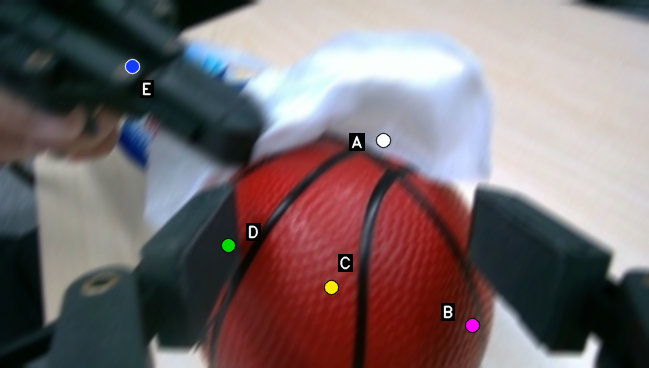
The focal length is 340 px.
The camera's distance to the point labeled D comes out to 8.1 cm.
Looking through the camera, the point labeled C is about 8.8 cm away.
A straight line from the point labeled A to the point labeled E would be 9.0 cm long.
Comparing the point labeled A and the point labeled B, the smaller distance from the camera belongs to the point labeled B.
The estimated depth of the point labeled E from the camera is 11.4 cm.
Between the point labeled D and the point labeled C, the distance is 2.8 cm.
